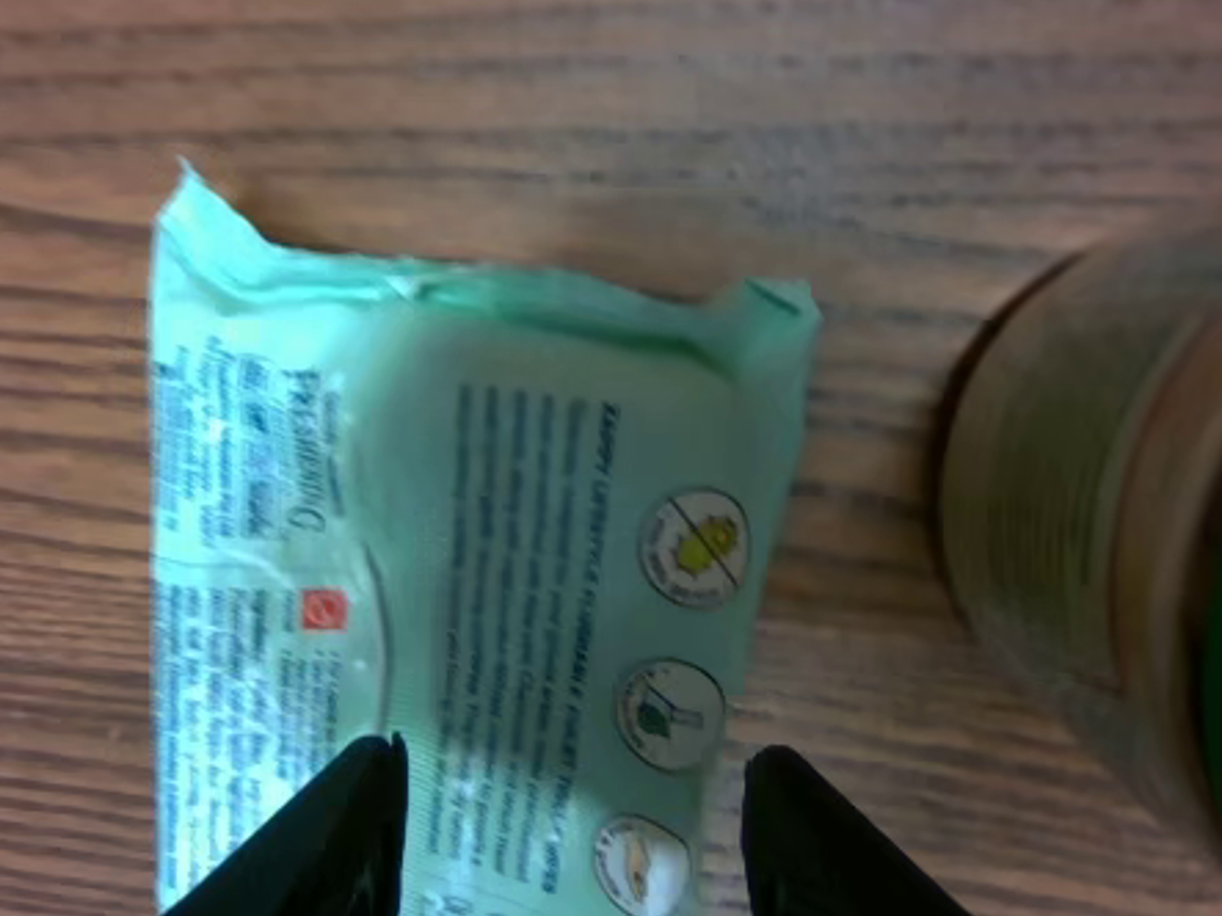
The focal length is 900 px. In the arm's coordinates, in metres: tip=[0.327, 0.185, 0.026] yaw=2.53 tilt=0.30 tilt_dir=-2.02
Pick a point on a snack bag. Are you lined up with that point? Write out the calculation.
Snack bag: pixel (539, 575)
Where the gripper would land: (585, 749)
Error right in the image ≈ -0.005 m
Error up in the image ≈ 0.021 m
Image right, in the arm's axes = (cos(yaw), sin(yaw)) = (cos(2.53), sin(2.53)) = (-0.819, 0.574)
Image up, in the arm's axes = (-sin(yaw), cos(yaw)) = (-0.574, -0.819)
Move = error right × image right + error up × image up = -0.005 × (-0.819, 0.574) + 0.021 × (-0.574, -0.819) = (-0.008, -0.020) m
Target = tip + move = (0.327, 0.185) + (-0.008, -0.020) = (0.319, 0.165) m
Length of the move = √((-0.008)² + (-0.020)²) = 0.022 m
Lined up (within 0.02 m)? 0.022 ≥ 0.02, so no
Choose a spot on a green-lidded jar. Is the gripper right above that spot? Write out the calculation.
Green-lidded jar: pixel (1206, 473)
Where the gripper would land: (585, 749)
Error right in the image ≈ 0.044 m
Error up in the image ≈ 0.038 m
Image right, in the arm's axes = (cos(yaw), sin(yaw)) = (cos(2.53), sin(2.53)) = (-0.819, 0.574)
Image up, in the arm's axes = (-sin(yaw), cos(yaw)) = (-0.574, -0.819)
Move = error right × image right + error up × image up = 0.044 × (-0.819, 0.574) + 0.038 × (-0.574, -0.819) = (-0.058, -0.006) m
Target = tip + move = (0.327, 0.185) + (-0.058, -0.006) = (0.269, 0.179) m
Length of the move = √((-0.058)² + (-0.006)²) = 0.058 m
Lined up (within 0.02 m)? 0.058 ≥ 0.02, so no
